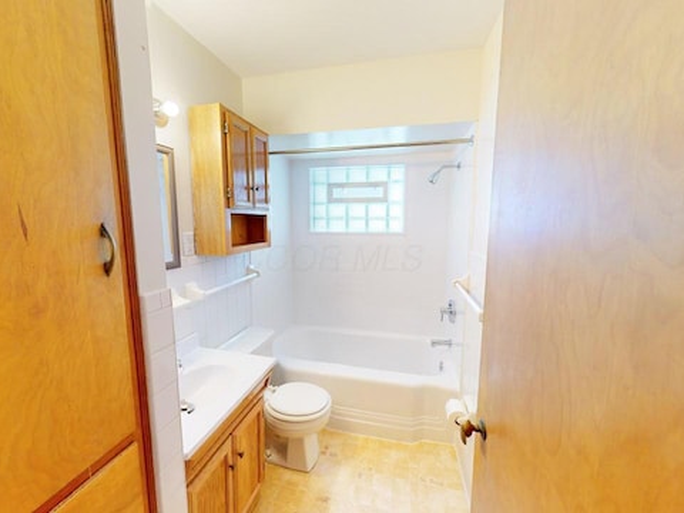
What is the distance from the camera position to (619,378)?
0.40m

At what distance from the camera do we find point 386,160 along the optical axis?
3057mm

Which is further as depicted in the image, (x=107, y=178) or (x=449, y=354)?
(x=449, y=354)

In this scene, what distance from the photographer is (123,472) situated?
661mm

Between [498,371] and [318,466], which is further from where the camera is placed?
[318,466]

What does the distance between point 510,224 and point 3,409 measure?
0.99 meters

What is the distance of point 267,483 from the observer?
181cm

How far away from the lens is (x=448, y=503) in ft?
5.66

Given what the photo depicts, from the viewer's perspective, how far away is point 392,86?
1.99m

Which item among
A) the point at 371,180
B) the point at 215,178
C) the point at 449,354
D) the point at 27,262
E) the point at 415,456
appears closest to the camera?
the point at 27,262

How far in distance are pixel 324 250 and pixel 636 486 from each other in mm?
3008

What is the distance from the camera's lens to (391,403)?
2167mm

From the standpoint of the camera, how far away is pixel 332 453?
2054 mm

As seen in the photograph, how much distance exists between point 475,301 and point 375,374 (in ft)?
3.04

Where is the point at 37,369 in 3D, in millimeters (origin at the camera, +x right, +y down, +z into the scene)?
(-510, 189, 490)

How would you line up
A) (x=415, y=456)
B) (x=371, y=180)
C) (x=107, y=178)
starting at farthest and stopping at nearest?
1. (x=371, y=180)
2. (x=415, y=456)
3. (x=107, y=178)

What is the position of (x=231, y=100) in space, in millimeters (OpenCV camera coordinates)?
(-765, -1070, 2061)

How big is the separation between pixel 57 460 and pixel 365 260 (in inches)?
113

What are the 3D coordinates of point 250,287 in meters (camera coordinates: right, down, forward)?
(-0.75, 0.25, 2.44)

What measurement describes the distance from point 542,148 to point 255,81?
2.15 m

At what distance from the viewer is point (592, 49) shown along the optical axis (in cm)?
45

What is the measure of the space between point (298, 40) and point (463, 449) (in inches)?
103

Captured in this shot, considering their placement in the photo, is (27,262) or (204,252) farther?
(204,252)
